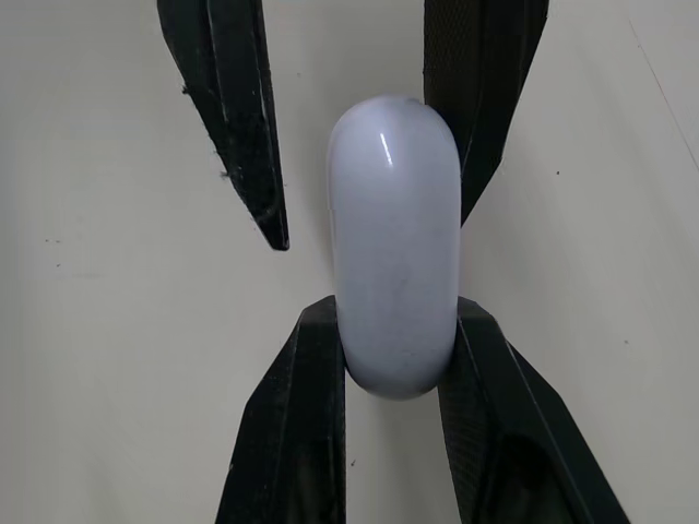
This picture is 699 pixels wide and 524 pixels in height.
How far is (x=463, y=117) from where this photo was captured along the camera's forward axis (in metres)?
0.072

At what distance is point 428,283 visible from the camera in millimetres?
68

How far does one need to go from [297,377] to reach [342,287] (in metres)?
0.016

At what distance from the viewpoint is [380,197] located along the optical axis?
0.066 m

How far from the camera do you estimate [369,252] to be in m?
0.067

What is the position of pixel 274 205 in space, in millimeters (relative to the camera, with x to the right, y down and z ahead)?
(-12, -9, 69)

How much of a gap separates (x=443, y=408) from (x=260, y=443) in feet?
0.113

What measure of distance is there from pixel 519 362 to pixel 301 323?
0.037 meters

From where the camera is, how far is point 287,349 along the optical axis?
71 millimetres

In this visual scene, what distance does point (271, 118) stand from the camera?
68mm

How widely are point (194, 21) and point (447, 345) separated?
0.208 ft

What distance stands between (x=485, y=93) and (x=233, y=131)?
4.1 cm

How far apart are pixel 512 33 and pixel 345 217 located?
0.040 metres

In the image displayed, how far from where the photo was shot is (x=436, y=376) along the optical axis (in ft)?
0.242

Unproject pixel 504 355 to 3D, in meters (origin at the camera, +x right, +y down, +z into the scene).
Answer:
(0.024, 0.015, 0.067)

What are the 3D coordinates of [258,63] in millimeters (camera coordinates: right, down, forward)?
(-14, -30, 66)

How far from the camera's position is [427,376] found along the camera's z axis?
0.239ft

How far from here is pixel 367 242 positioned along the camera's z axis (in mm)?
67
